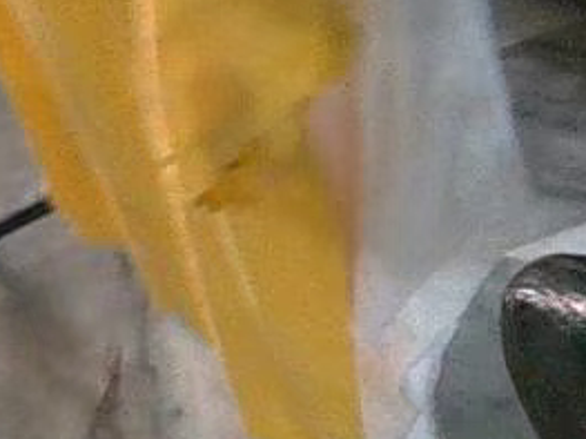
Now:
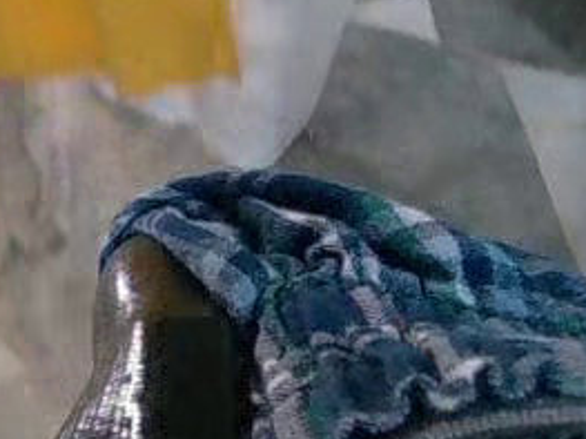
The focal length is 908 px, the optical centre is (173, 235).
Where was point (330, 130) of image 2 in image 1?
hidden
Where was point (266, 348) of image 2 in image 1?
moved
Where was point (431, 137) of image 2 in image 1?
out of view
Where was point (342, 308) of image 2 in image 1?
on the gripper
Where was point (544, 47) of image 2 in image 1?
out of view
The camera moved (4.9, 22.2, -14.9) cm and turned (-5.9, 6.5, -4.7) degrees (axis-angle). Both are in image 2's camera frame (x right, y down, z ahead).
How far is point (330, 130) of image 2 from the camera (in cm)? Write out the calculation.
Same point in image 1: hidden, so can't triangulate
Depth ≈ 102.1 cm
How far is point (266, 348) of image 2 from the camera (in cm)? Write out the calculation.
Same point in image 1: it moved, so can't triangulate
Depth ≈ 6.9 cm
